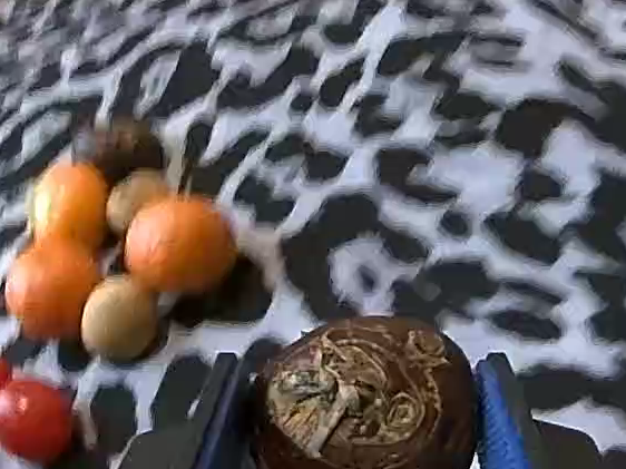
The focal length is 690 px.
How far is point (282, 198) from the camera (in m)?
0.27
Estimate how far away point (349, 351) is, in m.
0.11
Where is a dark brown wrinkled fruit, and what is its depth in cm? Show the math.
Pixel: (365, 409)
Endpoints: (253, 450), (474, 406)
Span in pixels = sqrt((474 - 253)**2 + (450 - 406)**2) = 225 px
True span ~ 3.7 cm
Distance = focal length * true span / span in pixels = 690 * 3.7 / 225 = 11.3 cm
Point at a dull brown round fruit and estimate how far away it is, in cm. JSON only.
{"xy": [118, 324], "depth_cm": 21.9}
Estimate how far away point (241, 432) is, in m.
0.11
